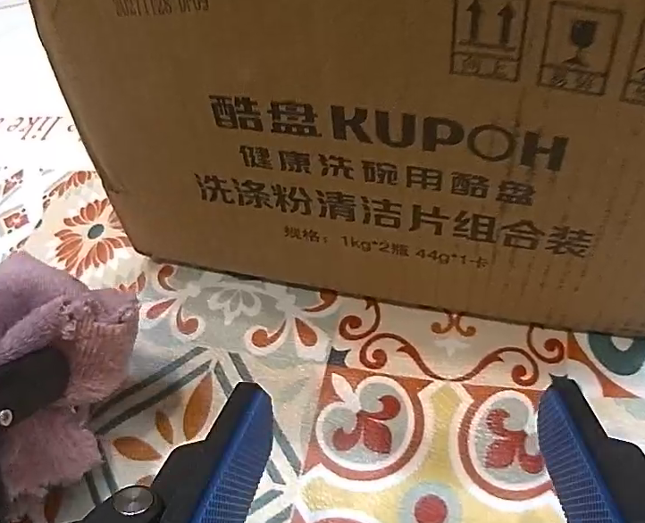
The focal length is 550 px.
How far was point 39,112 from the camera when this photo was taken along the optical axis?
0.355 metres

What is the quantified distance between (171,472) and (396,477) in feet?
0.346

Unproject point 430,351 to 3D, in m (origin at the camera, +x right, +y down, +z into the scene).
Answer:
(0.040, 0.034, 0.205)

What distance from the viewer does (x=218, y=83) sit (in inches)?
5.92

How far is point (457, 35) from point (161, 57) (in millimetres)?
85

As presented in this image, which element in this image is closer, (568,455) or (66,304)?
(568,455)

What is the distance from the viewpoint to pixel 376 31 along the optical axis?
0.123 m

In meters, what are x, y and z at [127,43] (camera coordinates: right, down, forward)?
(-0.060, -0.063, 0.147)

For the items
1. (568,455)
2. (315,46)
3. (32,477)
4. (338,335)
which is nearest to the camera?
(568,455)

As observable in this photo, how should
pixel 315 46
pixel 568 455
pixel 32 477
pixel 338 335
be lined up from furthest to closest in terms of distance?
pixel 338 335, pixel 32 477, pixel 315 46, pixel 568 455

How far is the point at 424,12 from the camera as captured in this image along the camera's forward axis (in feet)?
0.376

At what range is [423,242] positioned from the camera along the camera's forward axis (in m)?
0.178

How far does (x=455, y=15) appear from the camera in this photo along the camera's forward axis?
11.3 cm

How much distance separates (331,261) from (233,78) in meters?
0.080

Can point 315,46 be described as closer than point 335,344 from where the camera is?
Yes

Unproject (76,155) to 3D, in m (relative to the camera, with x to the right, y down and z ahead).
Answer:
(-0.154, -0.063, 0.313)

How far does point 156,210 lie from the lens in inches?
8.30

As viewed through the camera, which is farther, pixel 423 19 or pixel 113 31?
pixel 113 31

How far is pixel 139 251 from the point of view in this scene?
240 millimetres

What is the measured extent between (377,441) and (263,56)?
13.0 centimetres

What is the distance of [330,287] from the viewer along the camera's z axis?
219 millimetres

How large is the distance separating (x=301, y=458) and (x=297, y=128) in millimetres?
111

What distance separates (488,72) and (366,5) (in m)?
0.033
